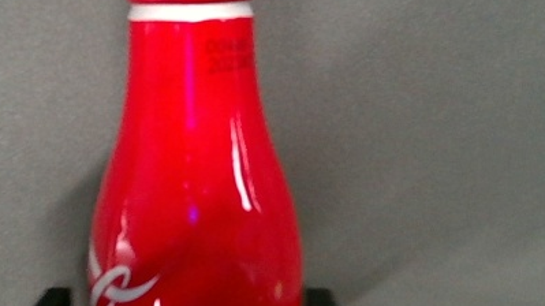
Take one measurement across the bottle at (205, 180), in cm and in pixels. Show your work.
Physical size ≈ 4.1 cm
Opposite edges: (104, 180), (284, 180)
Apparent size = 284 − 104 = 180 px
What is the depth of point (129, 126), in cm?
11.2
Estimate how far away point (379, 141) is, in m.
0.151
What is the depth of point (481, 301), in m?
0.166
